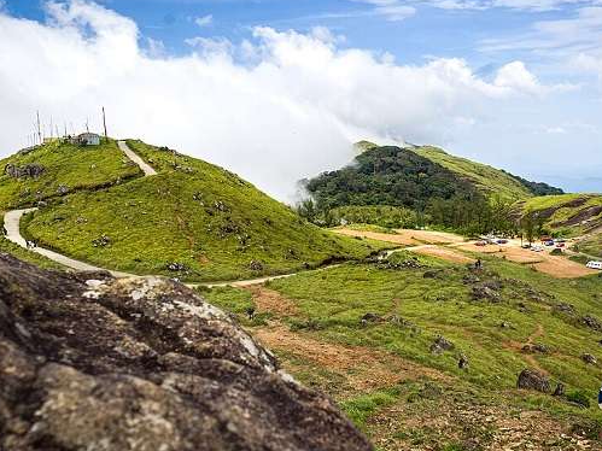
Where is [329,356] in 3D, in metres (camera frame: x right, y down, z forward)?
(2.35, 10.43, 41.10)

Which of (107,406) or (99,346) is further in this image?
(99,346)

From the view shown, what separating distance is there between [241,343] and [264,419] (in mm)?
2991

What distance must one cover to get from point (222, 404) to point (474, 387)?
31322 millimetres

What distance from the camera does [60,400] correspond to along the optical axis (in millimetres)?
8051

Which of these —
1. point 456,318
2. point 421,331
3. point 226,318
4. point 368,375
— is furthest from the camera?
point 456,318

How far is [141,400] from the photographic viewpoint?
8.28 metres

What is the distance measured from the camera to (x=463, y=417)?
26.5 metres

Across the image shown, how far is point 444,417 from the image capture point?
26.7 metres

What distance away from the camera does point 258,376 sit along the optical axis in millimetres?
10817

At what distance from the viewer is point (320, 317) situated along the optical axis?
56954 millimetres

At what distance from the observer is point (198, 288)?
78426 mm

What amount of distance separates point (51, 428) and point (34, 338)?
2.53 m

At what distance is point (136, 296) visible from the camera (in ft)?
42.3

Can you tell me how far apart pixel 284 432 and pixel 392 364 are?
32115mm

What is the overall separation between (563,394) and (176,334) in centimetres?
3479

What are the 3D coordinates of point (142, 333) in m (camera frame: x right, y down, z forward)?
(-3.43, 2.37, 11.67)

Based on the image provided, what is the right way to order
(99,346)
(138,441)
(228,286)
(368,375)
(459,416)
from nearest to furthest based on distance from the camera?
(138,441)
(99,346)
(459,416)
(368,375)
(228,286)

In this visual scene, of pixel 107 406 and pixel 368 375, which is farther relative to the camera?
pixel 368 375

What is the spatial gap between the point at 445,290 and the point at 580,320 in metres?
19.3

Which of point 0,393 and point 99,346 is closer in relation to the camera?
point 0,393

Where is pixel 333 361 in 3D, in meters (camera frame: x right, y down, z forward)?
(2.55, 10.48, 39.82)

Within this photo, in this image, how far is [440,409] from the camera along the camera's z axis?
28.4 m
